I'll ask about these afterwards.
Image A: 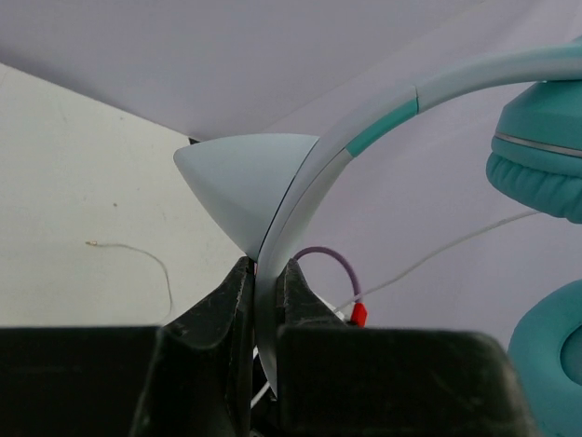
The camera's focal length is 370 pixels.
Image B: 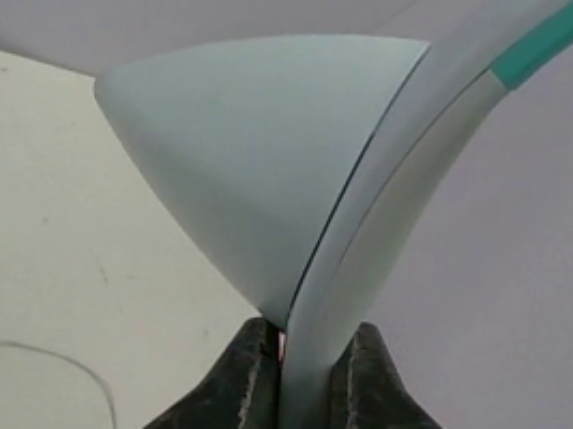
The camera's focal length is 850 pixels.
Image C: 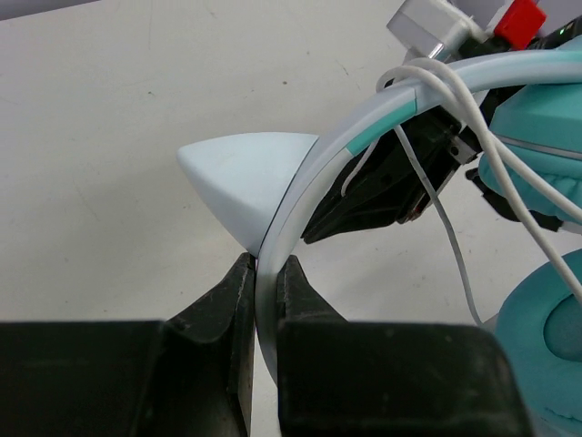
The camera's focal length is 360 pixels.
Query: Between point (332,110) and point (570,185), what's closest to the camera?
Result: I'd say point (570,185).
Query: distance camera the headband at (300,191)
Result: The depth is 110 millimeters.
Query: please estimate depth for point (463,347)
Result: 34 millimeters or so.
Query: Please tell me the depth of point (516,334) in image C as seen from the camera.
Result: 152 millimeters, roughly.
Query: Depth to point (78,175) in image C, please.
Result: It's roughly 474 millimeters from the lens.
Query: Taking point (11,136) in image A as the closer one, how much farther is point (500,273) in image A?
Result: That's about 271 millimeters.
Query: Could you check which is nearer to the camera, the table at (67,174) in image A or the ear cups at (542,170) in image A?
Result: The nearer one is the ear cups.
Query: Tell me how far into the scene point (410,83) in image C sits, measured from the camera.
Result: 100 millimeters.
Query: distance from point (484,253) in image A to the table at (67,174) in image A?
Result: About 812 millimeters apart.
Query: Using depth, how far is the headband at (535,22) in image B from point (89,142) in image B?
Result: Somewhere around 779 millimeters.
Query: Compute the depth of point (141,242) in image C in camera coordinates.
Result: Looks like 474 millimeters.
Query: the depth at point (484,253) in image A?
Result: Its depth is about 789 millimeters.
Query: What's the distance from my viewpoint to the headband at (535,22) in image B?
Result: I'd say 102 millimeters.
